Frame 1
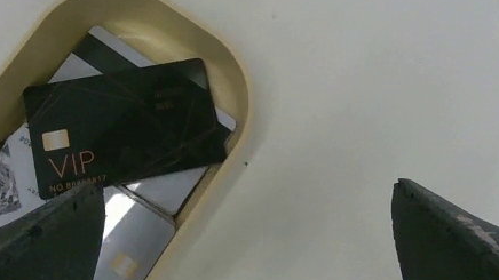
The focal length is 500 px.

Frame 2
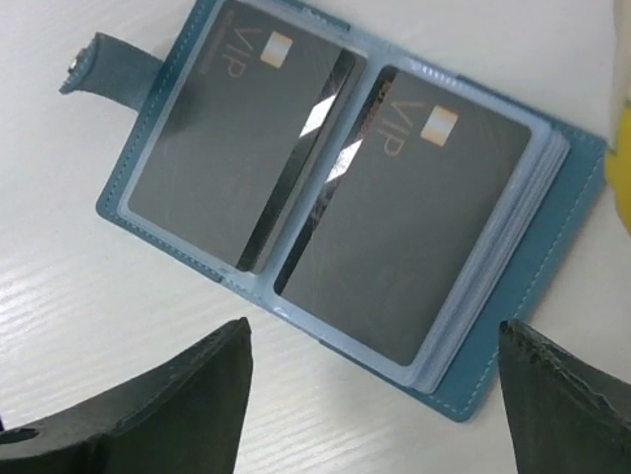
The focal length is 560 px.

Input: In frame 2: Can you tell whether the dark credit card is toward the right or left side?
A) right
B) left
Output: A)
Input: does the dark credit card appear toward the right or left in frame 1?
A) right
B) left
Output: B)
